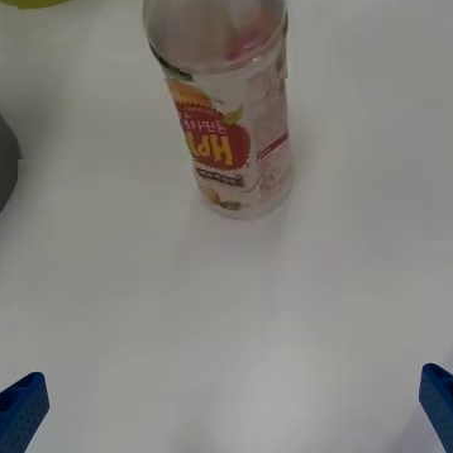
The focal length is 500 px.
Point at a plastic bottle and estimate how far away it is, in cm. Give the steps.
Pixel: (222, 52)
Endpoints: (146, 32), (286, 27)
Size in the image = √((286 - 146)² + (32 - 27)²) = 140 px
Real size ≈ 6.4 cm
Distance = focal length × real size / size in the image = 500 × 6.4 / 140 = 22.9 cm
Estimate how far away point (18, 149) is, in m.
0.394
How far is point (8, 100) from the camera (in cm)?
42.5
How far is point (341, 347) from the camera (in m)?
0.303
